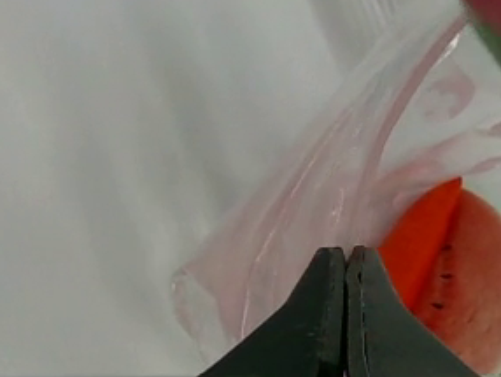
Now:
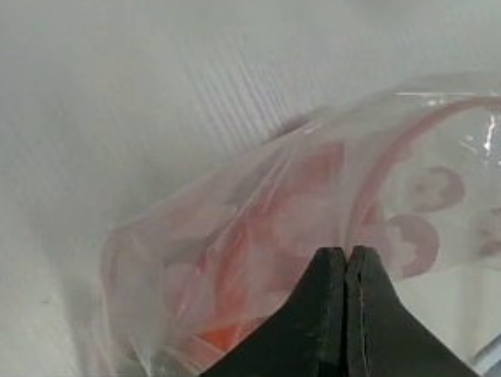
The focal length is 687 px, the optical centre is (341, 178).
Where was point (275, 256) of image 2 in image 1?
hidden
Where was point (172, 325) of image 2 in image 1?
out of view
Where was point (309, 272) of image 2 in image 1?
on the gripper
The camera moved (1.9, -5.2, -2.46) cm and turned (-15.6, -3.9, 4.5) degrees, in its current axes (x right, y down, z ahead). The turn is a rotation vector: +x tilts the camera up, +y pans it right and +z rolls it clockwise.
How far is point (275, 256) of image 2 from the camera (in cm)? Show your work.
In image 1: hidden, so can't triangulate
Depth ≈ 36.2 cm
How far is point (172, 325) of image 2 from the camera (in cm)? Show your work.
In image 1: out of view, so can't triangulate
Depth ≈ 34.3 cm
